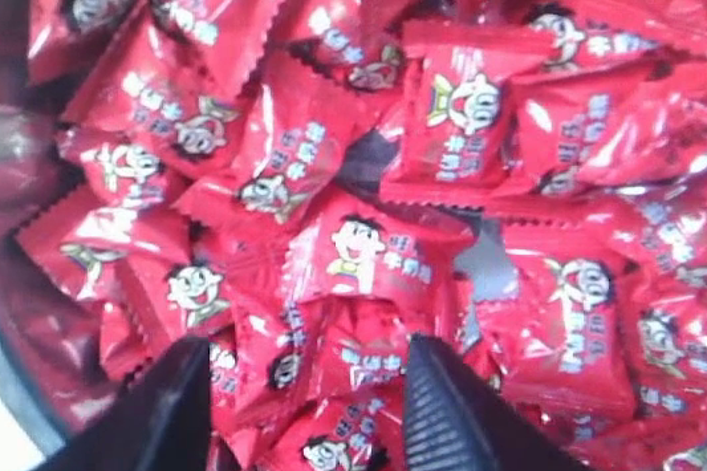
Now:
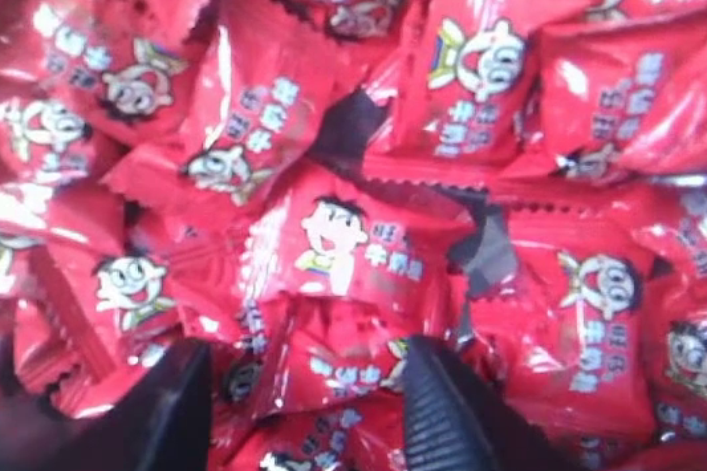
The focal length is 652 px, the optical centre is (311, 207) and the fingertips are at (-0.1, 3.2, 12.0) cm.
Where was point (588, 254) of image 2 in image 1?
[569, 258]
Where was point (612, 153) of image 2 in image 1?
[576, 173]
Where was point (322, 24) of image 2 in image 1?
[343, 80]
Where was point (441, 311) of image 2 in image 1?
[449, 310]
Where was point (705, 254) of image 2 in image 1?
[664, 254]
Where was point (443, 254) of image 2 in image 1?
[450, 262]
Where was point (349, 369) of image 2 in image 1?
[374, 357]
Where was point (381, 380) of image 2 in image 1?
[401, 367]
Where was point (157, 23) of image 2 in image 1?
[216, 84]
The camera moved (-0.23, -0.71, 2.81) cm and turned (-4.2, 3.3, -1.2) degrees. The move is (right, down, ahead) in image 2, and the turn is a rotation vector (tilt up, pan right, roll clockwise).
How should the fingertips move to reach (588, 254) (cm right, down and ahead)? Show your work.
In image 1: (569, 258)
Lens distortion: small
Corrected for the turn = (569, 258) rotated by (4.2, -3.3, 1.2) degrees = (525, 214)
Parallax in x = 525 - 588 = -63 px
Pixels from centre = 525 - 311 = 214 px
Depth = (focal length × move right - pixels from centre × move ahead) / parallax = (652 × (-0.23) - 214 × 2.81) / (-63) = (-149.96 - 601.34) / (-63) = -751.3 / (-63) = 11.9 cm
Right of the camera = (x - centre x) × depth / focal length = (588 - 311) × 11.9 / 652 = 5.1 cm
Down from the camera = (y - centre y) × depth / focal length = (254 - 207) × 11.9 / 652 = 0.9 cm
From the fingertips = (right, down, depth) - fingertips = (5.1, 0.9, 11.9) - (-0.1, 3.2, 12.0) = (5.2, -2.3, -0.1) cm
Between the fingers? no
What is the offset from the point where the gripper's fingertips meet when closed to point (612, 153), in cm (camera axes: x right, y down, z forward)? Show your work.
In image 1: (576, 173)
Lens distortion: small
Corrected for the turn = (576, 173) rotated by (4.2, -3.3, 1.2) degrees = (536, 131)
Parallax in x = 536 - 612 = -76 px
Pixels from centre = 536 - 311 = 225 px
Depth = (focal length × move right - pixels from centre × move ahead) / parallax = (652 × (-0.23) - 225 × 2.81) / (-76) = (-149.96 - 632.25) / (-76) = -782.21 / (-76) = 10.3 cm
Right of the camera = (x - centre x) × depth / focal length = (612 - 311) × 10.3 / 652 = 4.8 cm
Down from the camera = (y - centre y) × depth / focal length = (153 - 207) × 10.3 / 652 = -0.9 cm
From the fingertips = (right, down, depth) - fingertips = (4.8, -0.9, 10.3) - (-0.1, 3.2, 12.0) = (4.9, -4.1, -1.7) cm
Between the fingers? no
